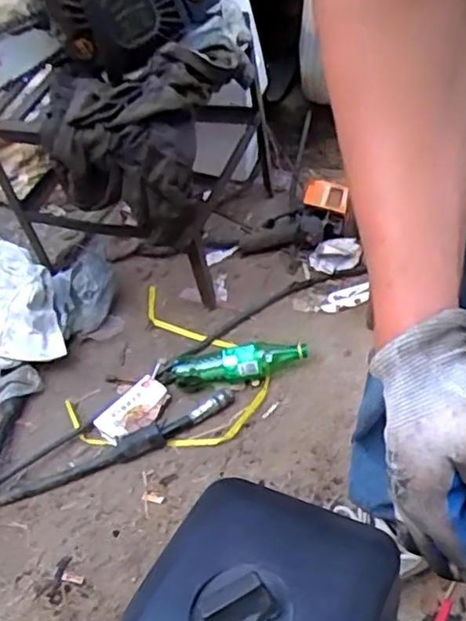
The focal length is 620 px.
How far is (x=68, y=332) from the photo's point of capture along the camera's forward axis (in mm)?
1209

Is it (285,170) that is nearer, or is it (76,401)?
(76,401)

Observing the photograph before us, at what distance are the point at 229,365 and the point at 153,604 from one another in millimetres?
831

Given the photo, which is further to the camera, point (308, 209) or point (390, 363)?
point (308, 209)

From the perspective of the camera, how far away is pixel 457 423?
288 millimetres

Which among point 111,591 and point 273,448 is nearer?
point 111,591

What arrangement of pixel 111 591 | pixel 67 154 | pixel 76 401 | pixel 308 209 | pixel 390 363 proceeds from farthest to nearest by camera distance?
pixel 308 209, pixel 76 401, pixel 67 154, pixel 111 591, pixel 390 363

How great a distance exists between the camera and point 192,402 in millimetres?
1081

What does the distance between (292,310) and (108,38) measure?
52.1 centimetres

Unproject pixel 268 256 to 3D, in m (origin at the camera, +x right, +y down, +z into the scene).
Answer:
(0.073, -0.101, 1.282)

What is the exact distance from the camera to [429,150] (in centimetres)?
34.3

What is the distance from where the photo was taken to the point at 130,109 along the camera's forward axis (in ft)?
3.17

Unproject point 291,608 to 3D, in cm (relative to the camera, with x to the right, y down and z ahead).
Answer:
(2.3, 11.6, 22.7)

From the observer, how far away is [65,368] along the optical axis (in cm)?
119.0

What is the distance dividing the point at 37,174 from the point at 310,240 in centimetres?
64.4

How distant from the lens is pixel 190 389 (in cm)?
109.2

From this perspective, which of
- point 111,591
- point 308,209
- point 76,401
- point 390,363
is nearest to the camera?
point 390,363

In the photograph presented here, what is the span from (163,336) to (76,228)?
0.38 metres

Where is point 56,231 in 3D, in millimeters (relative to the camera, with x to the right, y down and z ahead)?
(-375, -158, 1404)

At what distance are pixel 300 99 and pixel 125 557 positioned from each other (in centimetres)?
98.6

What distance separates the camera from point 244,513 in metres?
0.27

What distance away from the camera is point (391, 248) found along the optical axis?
1.109 feet

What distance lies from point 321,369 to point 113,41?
58.7 centimetres
